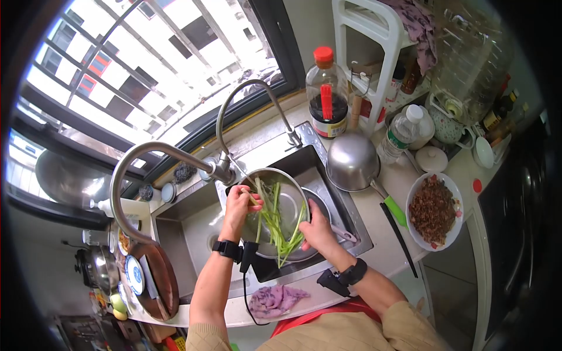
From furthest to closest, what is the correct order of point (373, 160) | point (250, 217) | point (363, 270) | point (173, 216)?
point (173, 216), point (250, 217), point (373, 160), point (363, 270)

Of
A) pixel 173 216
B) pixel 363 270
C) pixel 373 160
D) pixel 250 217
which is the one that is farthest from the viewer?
pixel 173 216

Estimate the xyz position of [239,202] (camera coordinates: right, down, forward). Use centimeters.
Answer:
(-9.4, 4.8, 40.6)

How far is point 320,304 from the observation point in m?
0.385

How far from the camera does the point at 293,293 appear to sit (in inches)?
16.15

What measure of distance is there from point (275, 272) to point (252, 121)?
0.509 m

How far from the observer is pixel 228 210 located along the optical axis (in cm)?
39.1

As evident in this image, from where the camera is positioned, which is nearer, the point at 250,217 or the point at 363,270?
the point at 363,270

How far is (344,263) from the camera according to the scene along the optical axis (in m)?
0.303

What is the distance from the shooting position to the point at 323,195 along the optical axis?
0.632 m

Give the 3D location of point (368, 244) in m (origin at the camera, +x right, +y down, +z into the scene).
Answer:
(0.226, 0.160, 0.403)

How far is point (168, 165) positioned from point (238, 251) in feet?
1.440

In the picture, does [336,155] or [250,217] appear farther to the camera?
[250,217]

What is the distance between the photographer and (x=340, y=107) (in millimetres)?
397

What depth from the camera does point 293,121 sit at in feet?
1.785

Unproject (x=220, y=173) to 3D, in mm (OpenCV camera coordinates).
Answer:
(-177, -25, 509)

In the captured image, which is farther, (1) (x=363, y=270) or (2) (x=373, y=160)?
(2) (x=373, y=160)

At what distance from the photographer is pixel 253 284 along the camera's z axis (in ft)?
1.491

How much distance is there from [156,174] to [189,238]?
1.101 ft

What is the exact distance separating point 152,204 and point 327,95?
75.7 centimetres

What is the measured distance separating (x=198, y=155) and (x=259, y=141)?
0.236 m

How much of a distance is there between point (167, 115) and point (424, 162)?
1.015 m

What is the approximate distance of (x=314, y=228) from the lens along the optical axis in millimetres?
350
